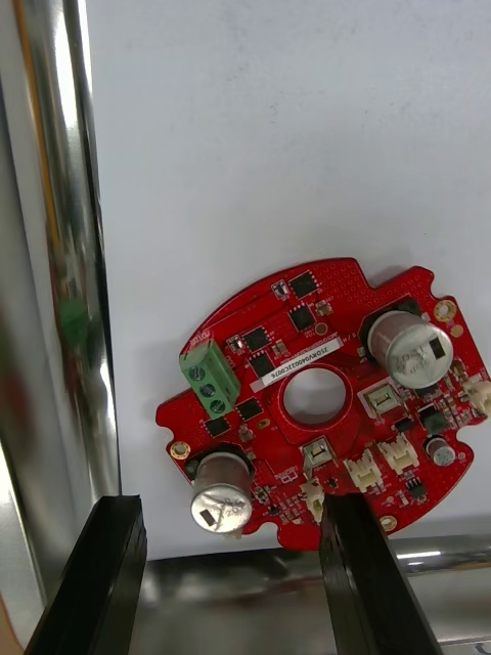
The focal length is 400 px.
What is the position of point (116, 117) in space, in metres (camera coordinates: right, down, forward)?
(-0.027, -0.045, 0.089)

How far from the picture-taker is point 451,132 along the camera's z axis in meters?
0.10

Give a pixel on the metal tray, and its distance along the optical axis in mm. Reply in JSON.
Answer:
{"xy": [52, 255], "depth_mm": 94}

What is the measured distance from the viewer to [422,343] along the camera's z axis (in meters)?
0.09

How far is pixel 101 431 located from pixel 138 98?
0.293 feet

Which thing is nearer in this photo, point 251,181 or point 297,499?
point 251,181

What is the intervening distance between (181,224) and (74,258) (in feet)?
0.09

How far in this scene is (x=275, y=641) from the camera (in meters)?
0.13

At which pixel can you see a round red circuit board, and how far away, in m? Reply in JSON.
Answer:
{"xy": [318, 410], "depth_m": 0.118}

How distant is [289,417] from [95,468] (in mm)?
61

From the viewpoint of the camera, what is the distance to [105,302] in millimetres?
105

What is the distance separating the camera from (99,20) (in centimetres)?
8.2

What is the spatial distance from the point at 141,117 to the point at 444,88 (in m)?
0.07

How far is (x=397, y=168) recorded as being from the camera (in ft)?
0.33

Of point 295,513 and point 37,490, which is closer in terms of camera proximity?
point 37,490

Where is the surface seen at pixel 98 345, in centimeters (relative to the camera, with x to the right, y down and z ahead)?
(-3.7, 0.8, 10.9)

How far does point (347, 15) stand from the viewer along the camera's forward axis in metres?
0.09

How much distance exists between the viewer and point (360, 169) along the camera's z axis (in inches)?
3.88
